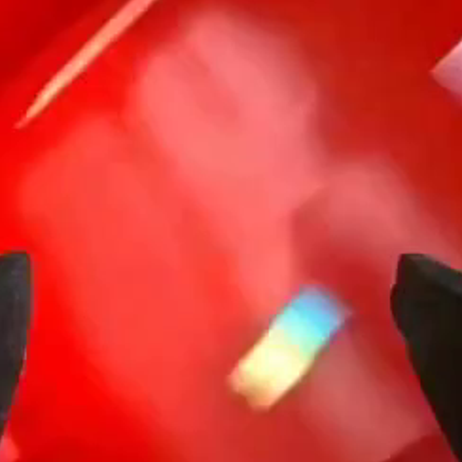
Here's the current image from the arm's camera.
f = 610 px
How wide is the block seen at (286,345), for grasping purposes?
=> ~3.8 centimetres
